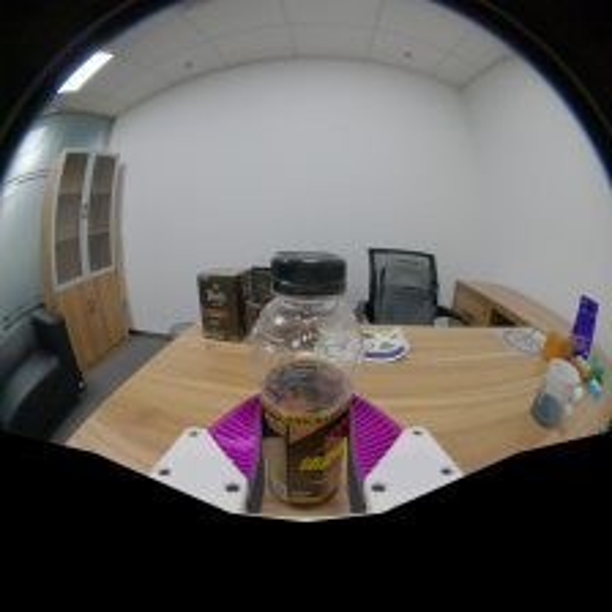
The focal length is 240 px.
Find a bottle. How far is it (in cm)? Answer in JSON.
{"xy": [307, 345], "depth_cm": 10.3}
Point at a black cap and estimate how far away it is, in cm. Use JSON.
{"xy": [293, 271], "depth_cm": 10.2}
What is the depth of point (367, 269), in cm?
166.4
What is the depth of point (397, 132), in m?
1.322
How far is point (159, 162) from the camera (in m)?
1.511
